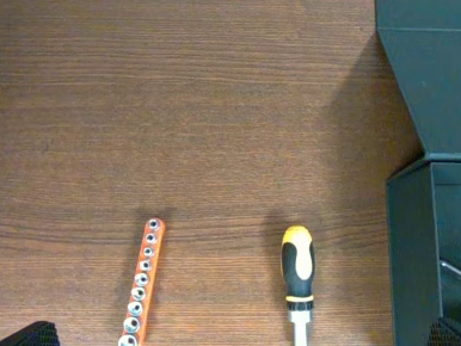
Operator: Which thirds line could the container at [411, 275] reach without crossing the centre of the frame: left or right?
Robot: right
Operator: To close the sideways distance to the orange socket rail at [143, 284], should the arm shift left or right as seen by the wrist camera?
Robot: left
Operator: A vertical partition drawn in the image halfway between the orange socket rail at [143, 284] and the yellow-black screwdriver at [299, 280] splits the picture in two. Which part holds the yellow-black screwdriver at [299, 280]: left or right?
Robot: right
